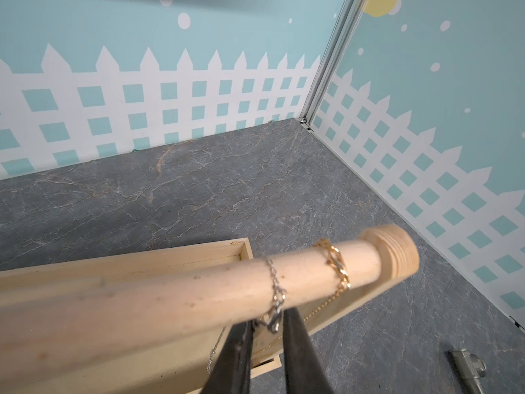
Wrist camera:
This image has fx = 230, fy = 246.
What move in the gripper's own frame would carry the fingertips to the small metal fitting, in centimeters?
Move 28.7 cm right, 25.8 cm down and 11.8 cm forward.

